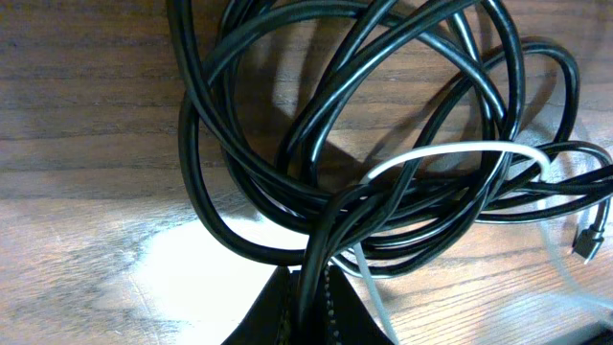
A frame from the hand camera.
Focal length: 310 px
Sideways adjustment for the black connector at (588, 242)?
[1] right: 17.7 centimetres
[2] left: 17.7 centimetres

[1]

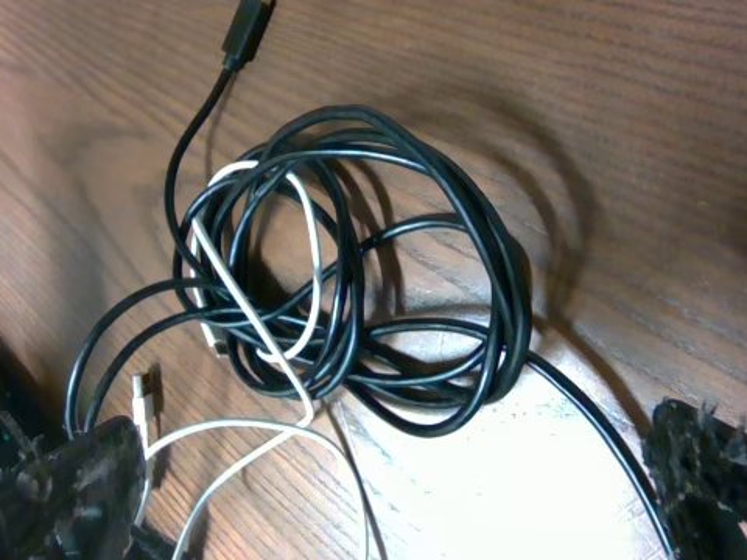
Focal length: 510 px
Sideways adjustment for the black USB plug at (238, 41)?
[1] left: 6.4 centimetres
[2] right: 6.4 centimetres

[1]

